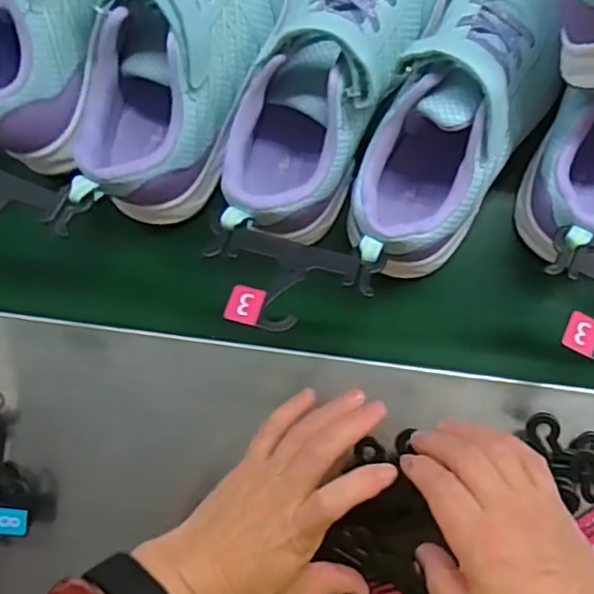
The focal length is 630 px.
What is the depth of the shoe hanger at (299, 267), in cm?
36.1
